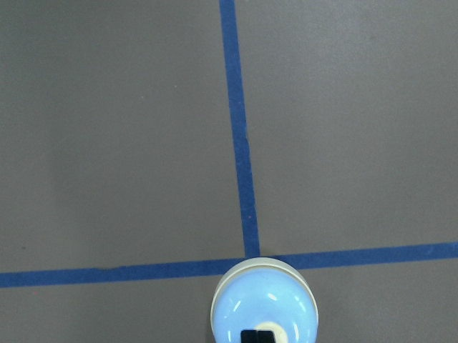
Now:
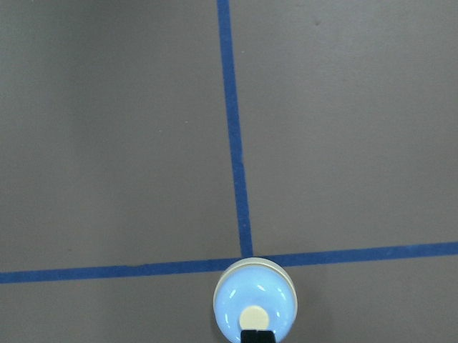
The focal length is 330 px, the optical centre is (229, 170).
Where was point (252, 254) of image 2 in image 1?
[260, 253]
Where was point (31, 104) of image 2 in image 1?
out of view
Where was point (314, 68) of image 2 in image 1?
[338, 21]
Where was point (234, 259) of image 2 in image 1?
[236, 260]
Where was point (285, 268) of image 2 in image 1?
[300, 270]
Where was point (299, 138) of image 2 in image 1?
[319, 108]
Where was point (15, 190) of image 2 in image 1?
out of view
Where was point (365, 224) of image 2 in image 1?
[400, 215]
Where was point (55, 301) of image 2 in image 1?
[4, 314]
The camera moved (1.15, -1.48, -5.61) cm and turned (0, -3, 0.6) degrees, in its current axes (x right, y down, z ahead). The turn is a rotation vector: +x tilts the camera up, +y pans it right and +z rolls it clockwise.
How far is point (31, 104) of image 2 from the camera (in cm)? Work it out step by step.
Match in image 1: out of view, so can't triangulate
Depth ≈ 29.0 cm
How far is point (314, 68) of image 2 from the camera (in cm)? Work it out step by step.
Match in image 1: (338, 21)
Lens distortion: small
Corrected for the turn = (338, 21) rotated by (0, 3, -0.6) degrees = (356, 17)
Parallax in y = 17 - 68 = -51 px
Pixels from centre = 17 - 170 = -153 px
Depth = (focal length · move down - pixels from centre · move ahead) / parallax = (330 · (-1.48) - (-153) · (-5.61)) / (-51) = (-488.4 - 858.33) / (-51) = -1346.73 / (-51) = 26.4 cm
